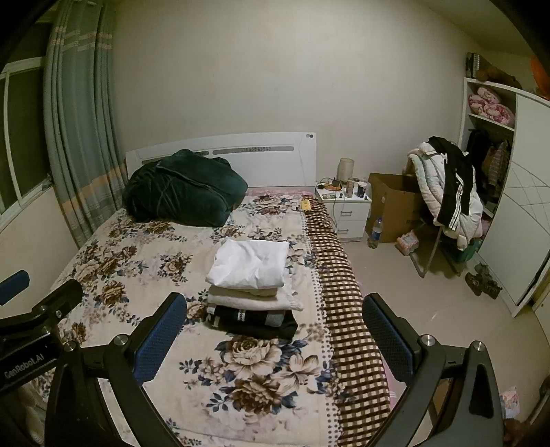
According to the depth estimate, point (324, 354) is 2 feet from the camera.
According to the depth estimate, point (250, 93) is 5 feet from the camera.
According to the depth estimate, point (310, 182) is 6 feet from the camera.
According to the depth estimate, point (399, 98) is 4 feet from the camera.
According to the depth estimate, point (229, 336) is 2 feet from the camera.
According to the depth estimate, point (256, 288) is 2 feet from the camera.
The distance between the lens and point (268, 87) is 4 feet.
